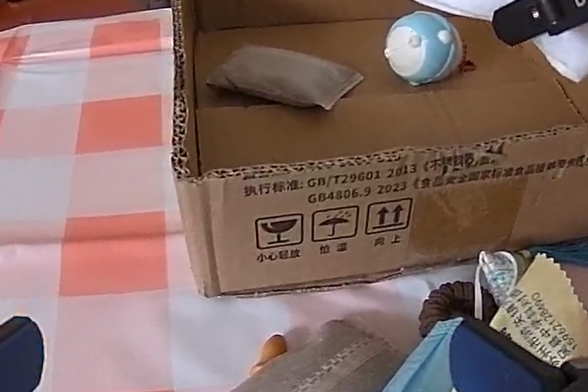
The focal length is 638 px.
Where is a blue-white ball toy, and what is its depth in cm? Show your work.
Location: (423, 50)
Endpoints: (406, 14), (439, 81)
Size in pixels = sqrt((439 - 406)^2 + (81 - 14)^2) = 75 px
Actual size ≈ 4.6 cm
Depth = focal length * actual size / size in pixels = 638 * 4.6 / 75 = 39.1 cm
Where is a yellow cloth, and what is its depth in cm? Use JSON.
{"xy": [545, 318], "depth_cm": 23.8}
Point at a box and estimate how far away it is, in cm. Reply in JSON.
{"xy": [425, 189], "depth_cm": 26.4}
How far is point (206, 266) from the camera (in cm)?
28.0
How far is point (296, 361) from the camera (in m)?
0.25
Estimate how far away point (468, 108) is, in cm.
37.1
